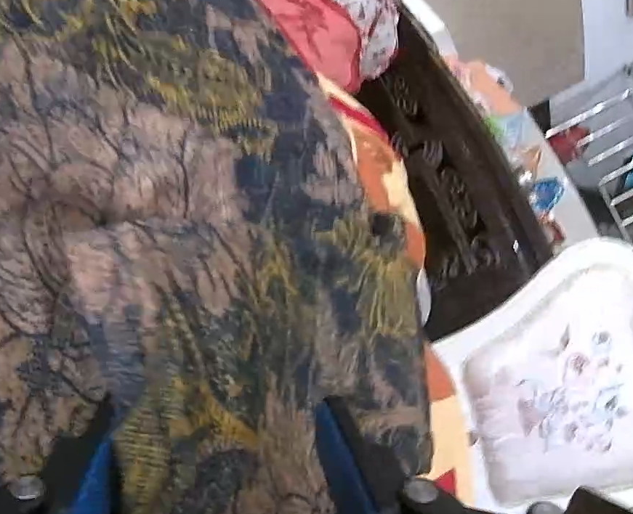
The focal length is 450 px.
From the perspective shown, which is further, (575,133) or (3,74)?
(575,133)

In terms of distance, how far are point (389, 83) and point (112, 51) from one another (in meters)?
1.307

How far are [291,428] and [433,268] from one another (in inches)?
40.58

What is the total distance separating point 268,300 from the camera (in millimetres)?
169

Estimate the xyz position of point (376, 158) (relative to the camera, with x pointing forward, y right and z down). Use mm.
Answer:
(577, 81, -129)

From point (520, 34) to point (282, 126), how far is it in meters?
1.919

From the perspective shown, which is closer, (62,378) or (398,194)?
(62,378)

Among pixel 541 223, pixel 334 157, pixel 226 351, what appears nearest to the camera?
pixel 226 351

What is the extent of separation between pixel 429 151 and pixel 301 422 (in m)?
1.153

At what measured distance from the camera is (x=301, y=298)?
0.195m

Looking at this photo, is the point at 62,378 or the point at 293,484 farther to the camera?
the point at 293,484

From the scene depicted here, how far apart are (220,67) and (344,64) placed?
0.772m

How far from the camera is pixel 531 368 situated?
70.7 centimetres

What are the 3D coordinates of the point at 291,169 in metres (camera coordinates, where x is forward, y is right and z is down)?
(0.211, -0.011, -0.042)

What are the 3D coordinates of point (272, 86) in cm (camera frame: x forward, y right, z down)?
(20.6, -1.8, -8.3)

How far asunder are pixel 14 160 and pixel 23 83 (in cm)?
2.9

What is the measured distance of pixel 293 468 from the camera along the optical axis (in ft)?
0.524

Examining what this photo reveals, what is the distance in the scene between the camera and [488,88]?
4.922 ft

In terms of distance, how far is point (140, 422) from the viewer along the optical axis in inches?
4.11

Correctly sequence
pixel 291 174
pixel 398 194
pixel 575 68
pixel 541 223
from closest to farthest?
pixel 291 174 < pixel 398 194 < pixel 541 223 < pixel 575 68

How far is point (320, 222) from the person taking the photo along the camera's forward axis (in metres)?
0.227

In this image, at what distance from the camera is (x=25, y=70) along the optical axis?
10.5 cm

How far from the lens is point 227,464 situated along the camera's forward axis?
0.130 metres
